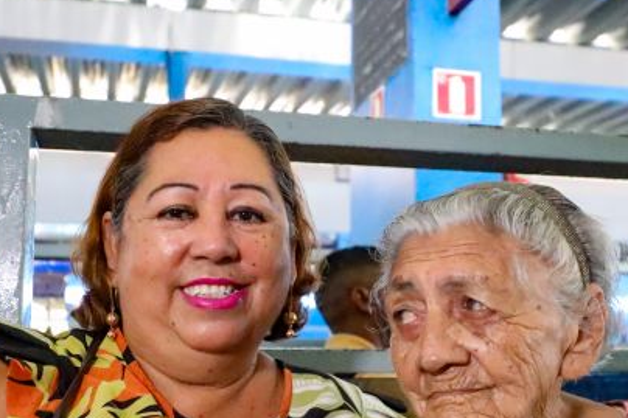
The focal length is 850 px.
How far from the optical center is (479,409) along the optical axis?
3.95 feet

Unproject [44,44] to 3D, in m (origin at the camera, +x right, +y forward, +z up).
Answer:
(-2.24, 7.23, 1.36)

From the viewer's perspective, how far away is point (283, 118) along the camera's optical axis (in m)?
1.42

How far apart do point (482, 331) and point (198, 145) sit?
20.6 inches

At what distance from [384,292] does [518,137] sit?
0.37m

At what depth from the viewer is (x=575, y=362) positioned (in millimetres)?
1294

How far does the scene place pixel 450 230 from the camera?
128 cm

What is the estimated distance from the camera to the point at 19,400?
1116 mm

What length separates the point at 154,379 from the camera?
131 centimetres

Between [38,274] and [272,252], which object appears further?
[38,274]

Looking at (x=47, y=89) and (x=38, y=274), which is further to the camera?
(x=47, y=89)

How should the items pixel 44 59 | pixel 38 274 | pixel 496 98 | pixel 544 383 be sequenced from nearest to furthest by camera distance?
pixel 544 383 → pixel 496 98 → pixel 38 274 → pixel 44 59

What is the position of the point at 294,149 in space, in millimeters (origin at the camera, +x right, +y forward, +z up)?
(-33, 1481, 101)

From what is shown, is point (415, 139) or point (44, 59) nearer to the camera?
point (415, 139)

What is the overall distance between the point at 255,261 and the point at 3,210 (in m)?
0.39

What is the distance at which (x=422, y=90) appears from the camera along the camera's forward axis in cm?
403

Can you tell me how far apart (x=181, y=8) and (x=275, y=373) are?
650cm

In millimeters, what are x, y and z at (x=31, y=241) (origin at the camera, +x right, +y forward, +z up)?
(-443, 1344, -52)

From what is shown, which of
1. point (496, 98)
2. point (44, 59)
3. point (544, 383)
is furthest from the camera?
point (44, 59)

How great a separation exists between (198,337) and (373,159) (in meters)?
0.46

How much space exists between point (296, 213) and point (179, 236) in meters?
0.26

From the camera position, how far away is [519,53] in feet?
25.9

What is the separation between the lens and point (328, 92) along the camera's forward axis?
970cm
